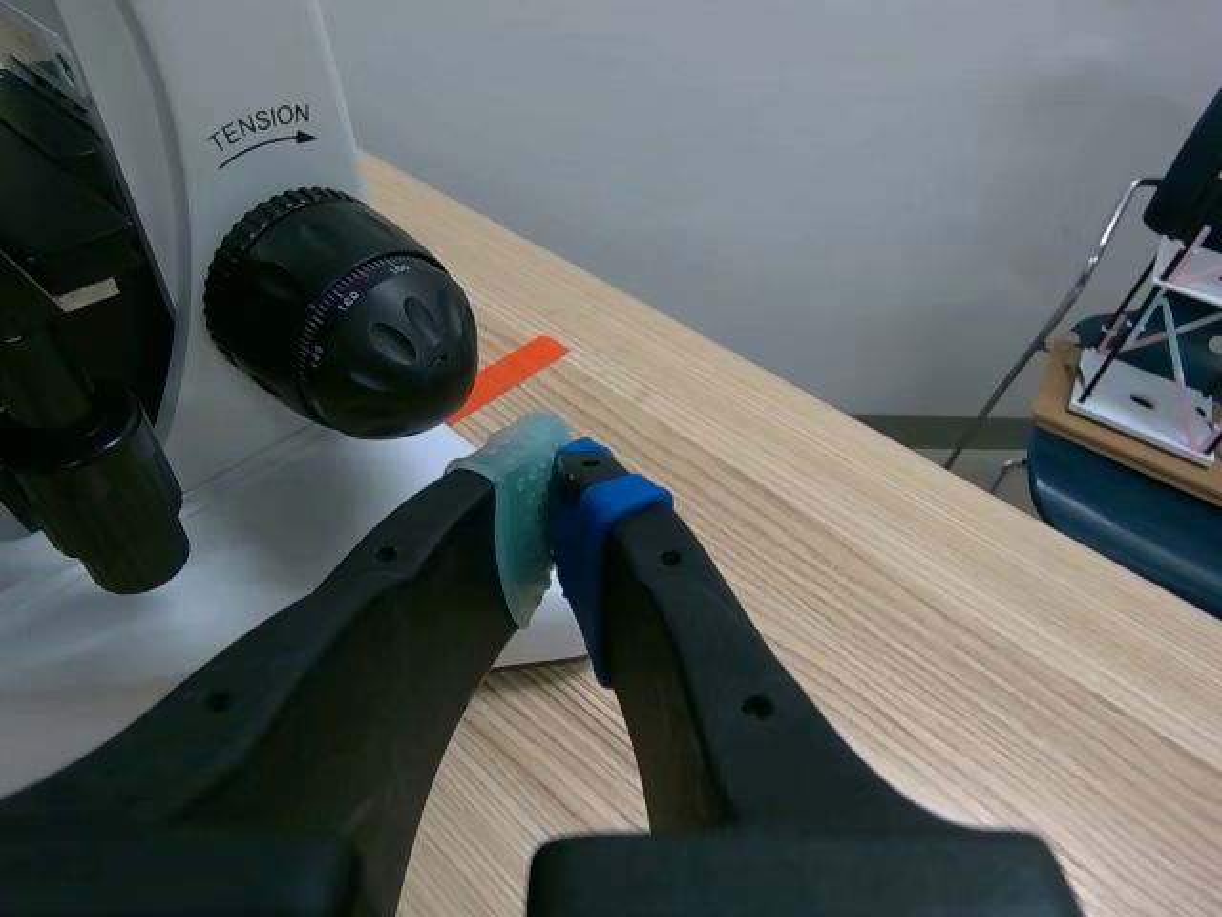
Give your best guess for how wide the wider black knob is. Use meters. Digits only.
0.070
